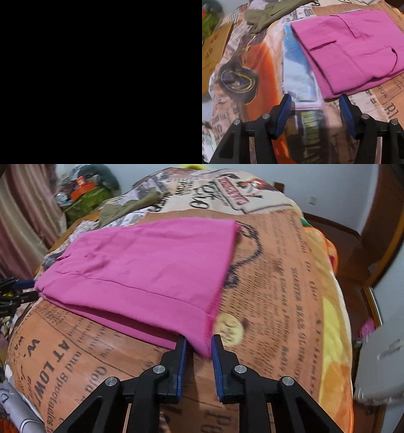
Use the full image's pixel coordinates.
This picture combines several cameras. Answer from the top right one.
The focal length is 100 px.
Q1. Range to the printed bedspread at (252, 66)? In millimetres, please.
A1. 254 millimetres

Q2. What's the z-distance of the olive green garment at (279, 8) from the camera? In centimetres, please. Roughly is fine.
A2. 34 centimetres

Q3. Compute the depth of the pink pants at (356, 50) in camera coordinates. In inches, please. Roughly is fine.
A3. 6 inches

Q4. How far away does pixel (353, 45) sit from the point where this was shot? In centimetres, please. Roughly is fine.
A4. 15 centimetres

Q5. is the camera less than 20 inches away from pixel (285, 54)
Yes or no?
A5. yes

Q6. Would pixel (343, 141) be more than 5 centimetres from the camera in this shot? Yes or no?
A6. yes

